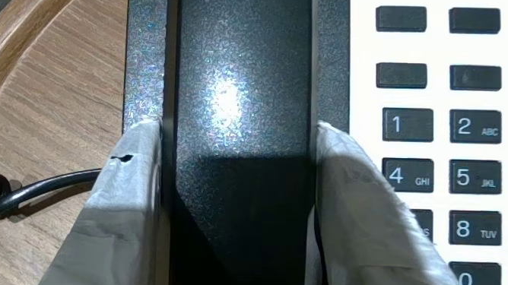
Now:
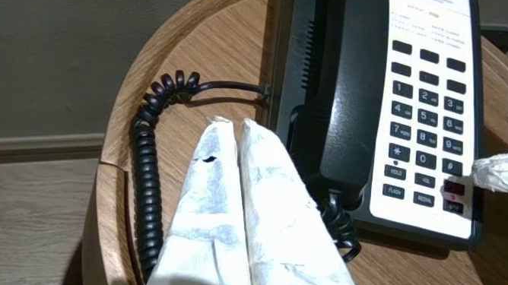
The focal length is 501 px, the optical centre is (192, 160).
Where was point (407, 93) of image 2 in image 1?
[421, 131]
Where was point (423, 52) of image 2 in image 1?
[457, 16]
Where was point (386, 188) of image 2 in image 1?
out of view
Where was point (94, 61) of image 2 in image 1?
hidden
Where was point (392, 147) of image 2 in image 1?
hidden
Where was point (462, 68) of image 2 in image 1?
out of view
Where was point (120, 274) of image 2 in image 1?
out of view
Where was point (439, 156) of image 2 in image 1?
out of view
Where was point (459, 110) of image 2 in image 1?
out of view
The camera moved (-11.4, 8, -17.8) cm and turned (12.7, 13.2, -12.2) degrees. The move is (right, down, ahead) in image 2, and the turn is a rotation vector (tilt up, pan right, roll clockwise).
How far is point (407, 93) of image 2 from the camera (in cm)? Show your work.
In image 1: (421, 131)
Lens distortion: small
With the camera's turn undone = (421, 131) rotated by (-12.7, -13.2, 12.2) degrees = (286, 275)
Parallax in y = 275 - 93 = 182 px
Pixels from centre = 275 - 160 = 115 px
Depth = (focal length × move down - pixels from centre × move ahead) / parallax = (501 × 8 - 115 × (-17.8)) / 182 = (4008 - (-2047)) / 182 = 6055 / 182 = 33.3 cm
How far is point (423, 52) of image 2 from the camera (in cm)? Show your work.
In image 1: (457, 16)
Lens distortion: small
With the camera's turn undone = (457, 16) rotated by (-12.7, -13.2, 12.2) degrees = (329, 178)
Parallax in y = 178 - 52 = 126 px
Pixels from centre = 178 - 160 = 18 px
Depth = (focal length × move down - pixels from centre × move ahead) / parallax = (501 × 8 - 18 × (-17.8)) / 126 = (4008 - (-320.4)) / 126 = 4328.4 / 126 = 34.4 cm
